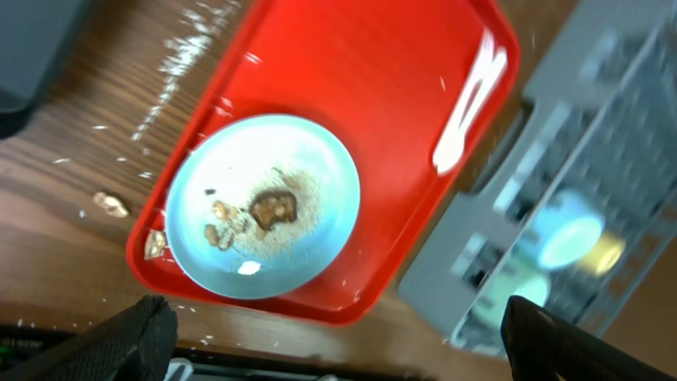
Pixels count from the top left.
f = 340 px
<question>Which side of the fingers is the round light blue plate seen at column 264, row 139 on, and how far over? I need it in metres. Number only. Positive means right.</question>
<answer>-0.065</answer>
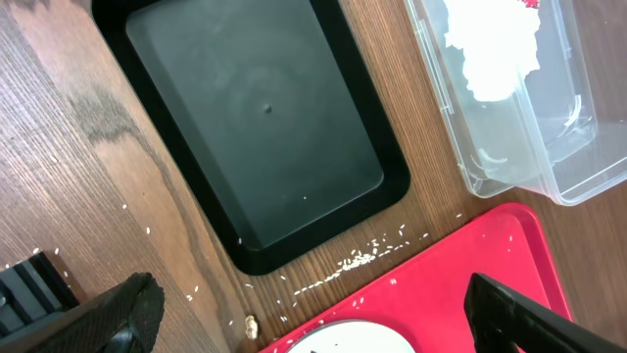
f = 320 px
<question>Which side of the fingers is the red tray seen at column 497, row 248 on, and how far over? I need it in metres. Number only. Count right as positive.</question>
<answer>+0.226</answer>
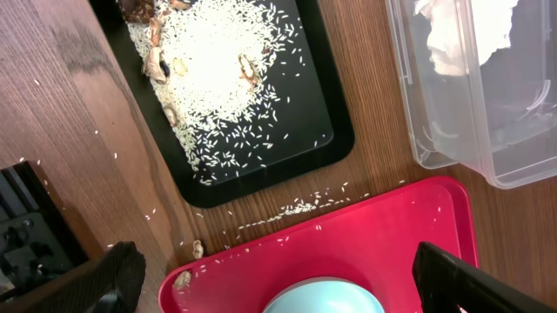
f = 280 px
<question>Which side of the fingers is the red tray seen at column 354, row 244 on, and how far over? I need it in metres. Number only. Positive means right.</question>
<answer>+0.099</answer>
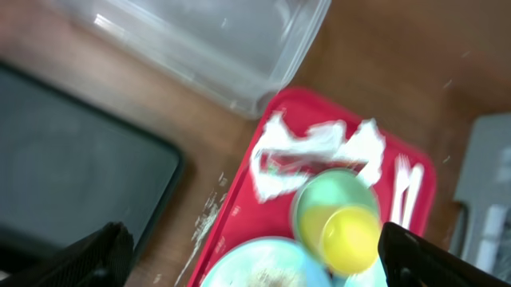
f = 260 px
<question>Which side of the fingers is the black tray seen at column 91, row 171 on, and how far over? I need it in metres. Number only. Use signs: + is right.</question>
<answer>-0.194</answer>
